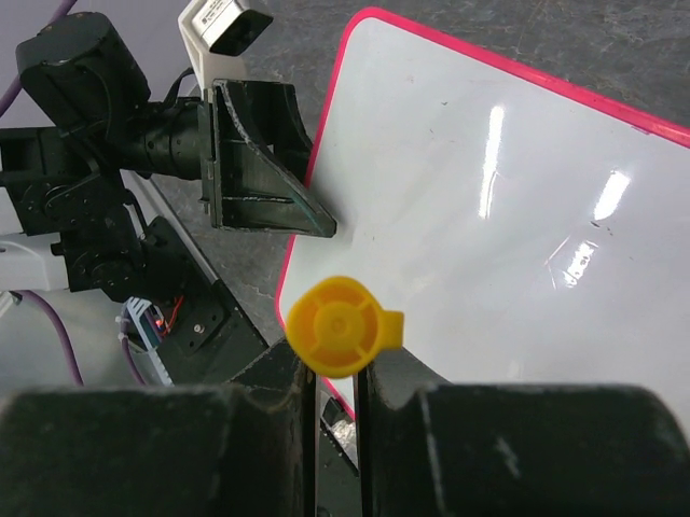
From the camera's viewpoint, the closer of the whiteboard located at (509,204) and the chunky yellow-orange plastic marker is the chunky yellow-orange plastic marker.
